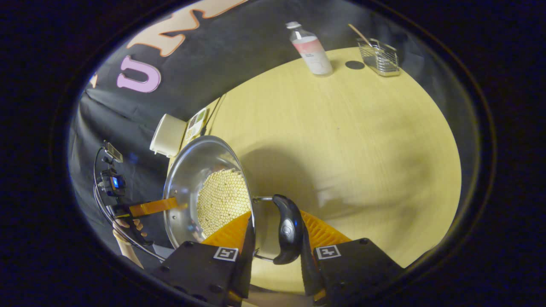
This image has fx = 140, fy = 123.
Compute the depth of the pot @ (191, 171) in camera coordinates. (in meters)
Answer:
0.247
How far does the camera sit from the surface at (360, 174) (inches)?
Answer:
6.8
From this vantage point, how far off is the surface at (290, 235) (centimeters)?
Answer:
8.9
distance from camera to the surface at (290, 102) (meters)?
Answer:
0.296
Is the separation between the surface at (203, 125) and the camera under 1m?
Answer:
Yes.
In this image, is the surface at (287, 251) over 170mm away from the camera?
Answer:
No.
